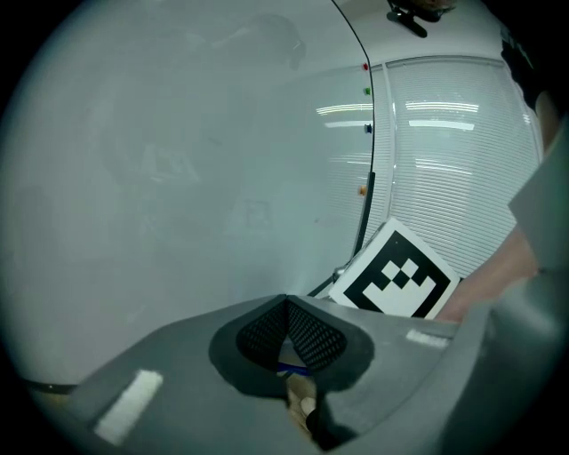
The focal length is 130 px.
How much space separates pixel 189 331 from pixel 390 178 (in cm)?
103.8

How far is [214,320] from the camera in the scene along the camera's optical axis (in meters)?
0.060

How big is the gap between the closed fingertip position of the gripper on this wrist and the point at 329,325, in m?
0.052

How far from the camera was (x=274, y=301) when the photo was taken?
0.093m

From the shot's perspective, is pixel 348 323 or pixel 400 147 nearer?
pixel 348 323

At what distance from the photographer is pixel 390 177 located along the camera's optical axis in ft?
2.312

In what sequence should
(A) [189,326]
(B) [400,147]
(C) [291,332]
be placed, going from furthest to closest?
1. (B) [400,147]
2. (C) [291,332]
3. (A) [189,326]

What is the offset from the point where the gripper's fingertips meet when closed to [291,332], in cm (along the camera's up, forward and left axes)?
(-3.4, -1.6, 0.4)

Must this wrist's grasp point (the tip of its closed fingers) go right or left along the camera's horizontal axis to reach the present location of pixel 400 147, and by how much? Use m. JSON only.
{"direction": "right", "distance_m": 0.716}

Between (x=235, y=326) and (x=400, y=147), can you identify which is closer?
(x=235, y=326)

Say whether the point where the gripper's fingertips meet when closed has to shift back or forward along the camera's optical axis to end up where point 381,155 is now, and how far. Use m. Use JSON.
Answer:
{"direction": "forward", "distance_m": 0.601}

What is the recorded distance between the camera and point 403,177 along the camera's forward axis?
65.0 centimetres

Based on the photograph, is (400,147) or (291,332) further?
(400,147)

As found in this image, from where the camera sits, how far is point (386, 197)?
2.445 ft

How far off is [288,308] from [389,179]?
975 mm

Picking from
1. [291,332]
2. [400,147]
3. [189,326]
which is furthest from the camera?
[400,147]

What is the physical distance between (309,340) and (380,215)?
37.45 inches

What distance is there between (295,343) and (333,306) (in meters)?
0.047

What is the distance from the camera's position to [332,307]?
7.8 cm

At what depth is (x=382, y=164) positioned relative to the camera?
2.370 feet

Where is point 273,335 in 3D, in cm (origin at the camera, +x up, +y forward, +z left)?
(-7.9, 8.2, 1.0)

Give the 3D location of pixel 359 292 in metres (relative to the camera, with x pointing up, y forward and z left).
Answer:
(-0.041, 0.073, -0.046)

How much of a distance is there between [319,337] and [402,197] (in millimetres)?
967

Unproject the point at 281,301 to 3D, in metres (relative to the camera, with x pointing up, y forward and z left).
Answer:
(-0.057, 0.094, 0.004)

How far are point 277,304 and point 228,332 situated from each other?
0.045 meters

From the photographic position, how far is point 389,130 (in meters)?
0.638

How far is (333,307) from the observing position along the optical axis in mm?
80
